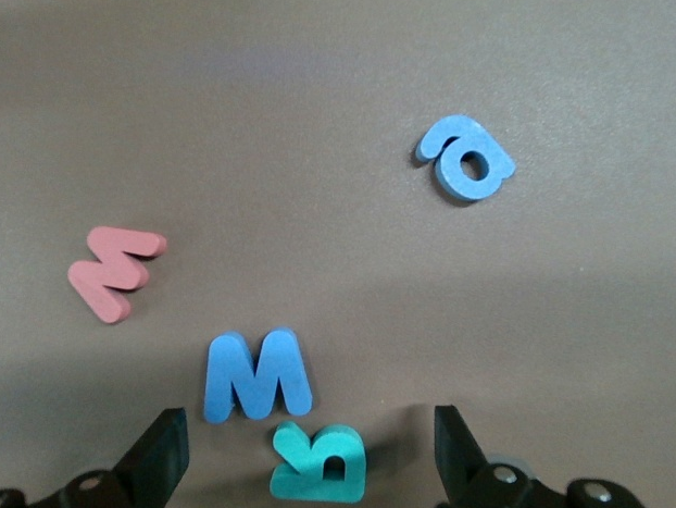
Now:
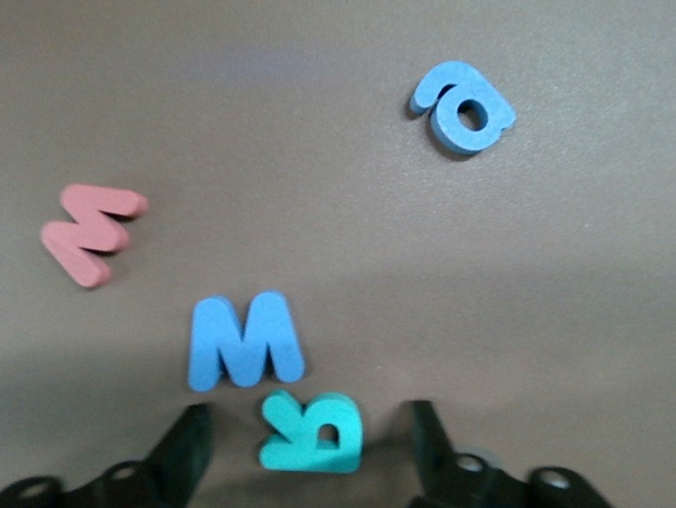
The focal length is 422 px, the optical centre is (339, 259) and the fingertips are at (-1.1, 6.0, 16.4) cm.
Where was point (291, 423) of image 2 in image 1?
[300, 454]
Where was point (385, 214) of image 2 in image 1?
[391, 256]
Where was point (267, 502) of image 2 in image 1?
out of view
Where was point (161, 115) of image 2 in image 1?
[181, 161]
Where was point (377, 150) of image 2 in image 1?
[384, 196]
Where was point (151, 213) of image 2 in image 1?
[170, 252]
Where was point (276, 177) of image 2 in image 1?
[288, 221]
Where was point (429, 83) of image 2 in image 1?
[434, 135]
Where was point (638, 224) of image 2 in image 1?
[631, 268]
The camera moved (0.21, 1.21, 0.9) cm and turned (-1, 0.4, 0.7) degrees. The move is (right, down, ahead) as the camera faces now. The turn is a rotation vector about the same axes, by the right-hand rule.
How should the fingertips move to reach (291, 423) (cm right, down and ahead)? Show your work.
Match in image 1: (300, 454)
Lens distortion: small
With the camera's turn undone = (300, 454) rotated by (1, -0.4, -0.7) degrees = (300, 446)
Shift in y = 446 - 423 = 23 px
Pixels from centre = 446 - 259 = 187 px
Depth = (focal length × move down - pixels from centre × move ahead) / shift = (422 × 1.21 - 187 × 0.9) / 23 = (510.62 - 168.3) / 23 = 342.32 / 23 = 14.9 cm
Right of the camera = (x - centre x) × depth / focal length = (291 - 339) × 14.9 / 422 = -1.7 cm
Down from the camera = (y - centre y) × depth / focal length = (423 - 259) × 14.9 / 422 = 5.8 cm
Offset = (right, down, depth) - fingertips = (-1.7, 5.8, 14.9) - (-1.1, 6.0, 16.4) = (-0.6, -0.2, -1.5) cm
Between the fingers? yes
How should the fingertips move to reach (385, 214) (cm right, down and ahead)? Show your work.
Match in image 1: (391, 256)
Lens distortion: small
With the camera's turn undone = (391, 256) rotated by (1, -0.4, -0.7) degrees = (388, 248)
Shift in y = 248 - 214 = 34 px
Pixels from centre = 248 - 259 = -11 px
Depth = (focal length × move down - pixels from centre × move ahead) / shift = (422 × 1.21 - (-11) × 0.9) / 34 = (510.62 - (-9.9)) / 34 = 520.52 / 34 = 15.3 cm
Right of the camera = (x - centre x) × depth / focal length = (385 - 339) × 15.3 / 422 = 1.7 cm
Down from the camera = (y - centre y) × depth / focal length = (214 - 259) × 15.3 / 422 = -1.6 cm
Offset = (right, down, depth) - fingertips = (1.7, -1.6, 15.3) - (-1.1, 6.0, 16.4) = (2.8, -7.6, -1.1) cm
Between the fingers? no
